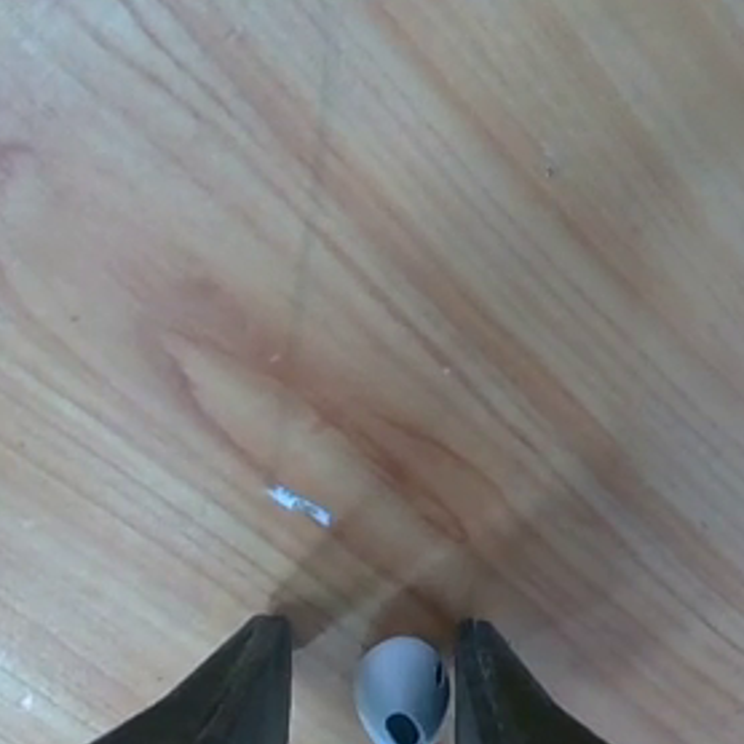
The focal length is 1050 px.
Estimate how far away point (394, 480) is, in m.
0.138
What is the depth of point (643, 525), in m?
0.140
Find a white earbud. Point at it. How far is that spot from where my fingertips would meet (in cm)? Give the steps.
Where the fingertips would meet: pixel (369, 647), depth: about 14.9 cm
White earbud: pixel (402, 691), depth: about 14.7 cm
Forward = object depth - fingertip depth = 14.7 - 14.9 = -0.2 cm
Right of the fingertips: about 0.5 cm
Down from the fingertips: about 0.6 cm
Straight-line distance = sqrt(forward^2 + right^2 + down^2) = sqrt((-0.2)^2 + 0.5^2 + 0.6^2) = 0.8 cm
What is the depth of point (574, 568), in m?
0.144
